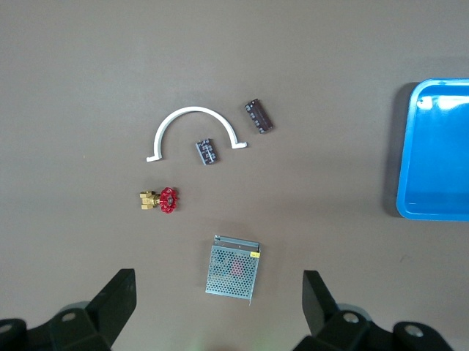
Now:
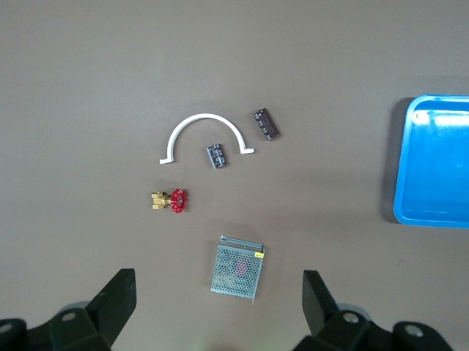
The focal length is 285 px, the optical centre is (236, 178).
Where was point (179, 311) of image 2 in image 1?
[174, 313]
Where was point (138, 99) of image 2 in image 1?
[121, 92]
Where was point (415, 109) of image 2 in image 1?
[419, 95]
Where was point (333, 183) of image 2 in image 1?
[332, 177]
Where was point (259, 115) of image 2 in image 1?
[250, 107]
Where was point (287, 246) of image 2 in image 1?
[284, 244]
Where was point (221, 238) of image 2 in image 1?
[215, 237]
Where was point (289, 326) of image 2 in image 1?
[289, 326]
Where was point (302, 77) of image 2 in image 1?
[296, 63]
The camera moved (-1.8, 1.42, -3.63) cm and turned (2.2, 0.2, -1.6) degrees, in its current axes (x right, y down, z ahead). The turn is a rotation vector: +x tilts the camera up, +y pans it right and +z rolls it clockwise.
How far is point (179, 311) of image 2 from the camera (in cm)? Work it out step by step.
Same point in image 1: (174, 313)
Lens distortion: small
Without the rotation = (174, 313) rotated by (-2.2, -0.2, 1.6) degrees = (168, 325)
Parallax in y = 325 - 311 = 14 px
Pixels from centre = 325 - 178 = 147 px
Depth = (focal length * move down - pixels from centre * move ahead) / parallax = (285 * 1.42 - 147 * (-3.63)) / 14 = (404.7 - (-533.61)) / 14 = 938.31 / 14 = 67.0 cm
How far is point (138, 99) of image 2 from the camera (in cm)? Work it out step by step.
Same point in image 1: (121, 92)
Lens distortion: small
Without the rotation = (121, 92) rotated by (-2.2, -0.2, 1.6) degrees = (123, 101)
Parallax in x = 123 - 138 = -15 px
Pixels from centre = 123 - 236 = -113 px
Depth = (focal length * move right - pixels from centre * move ahead) / parallax = (285 * (-1.8) - (-113) * (-3.63)) / (-15) = (-513 - 410.19) / (-15) = -923.19 / (-15) = 61.5 cm
